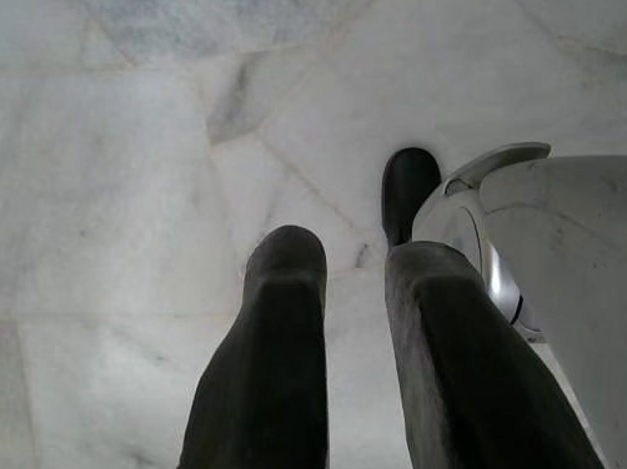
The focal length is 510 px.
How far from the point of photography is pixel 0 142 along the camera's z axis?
0.634 meters

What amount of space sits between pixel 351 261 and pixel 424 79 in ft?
0.765

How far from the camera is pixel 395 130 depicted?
59.9 cm

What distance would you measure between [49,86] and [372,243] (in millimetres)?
438

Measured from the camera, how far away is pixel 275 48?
589 millimetres

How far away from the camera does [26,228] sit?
2.139 ft

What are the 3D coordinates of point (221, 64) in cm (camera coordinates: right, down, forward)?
(-10.8, -20.1, 59.7)

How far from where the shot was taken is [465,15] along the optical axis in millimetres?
570

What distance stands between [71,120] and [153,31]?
14.8cm

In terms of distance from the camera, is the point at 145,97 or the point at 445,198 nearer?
the point at 445,198

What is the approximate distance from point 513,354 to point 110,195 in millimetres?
640

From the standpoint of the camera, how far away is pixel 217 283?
647 mm

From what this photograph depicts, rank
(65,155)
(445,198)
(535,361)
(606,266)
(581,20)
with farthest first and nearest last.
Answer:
(65,155), (581,20), (445,198), (606,266), (535,361)

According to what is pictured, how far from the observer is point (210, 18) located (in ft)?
1.924

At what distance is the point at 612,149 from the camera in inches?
23.16

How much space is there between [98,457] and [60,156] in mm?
411

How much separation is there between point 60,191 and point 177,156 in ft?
0.522

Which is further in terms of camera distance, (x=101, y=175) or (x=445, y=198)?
(x=101, y=175)

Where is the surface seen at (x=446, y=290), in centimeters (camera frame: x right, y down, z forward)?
(1.9, 0.8, 7.2)

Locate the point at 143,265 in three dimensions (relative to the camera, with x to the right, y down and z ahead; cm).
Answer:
(-21.7, 3.9, 64.9)

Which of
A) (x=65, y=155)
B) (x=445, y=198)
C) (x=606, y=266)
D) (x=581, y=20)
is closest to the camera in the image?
(x=606, y=266)

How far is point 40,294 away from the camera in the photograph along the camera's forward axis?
668mm
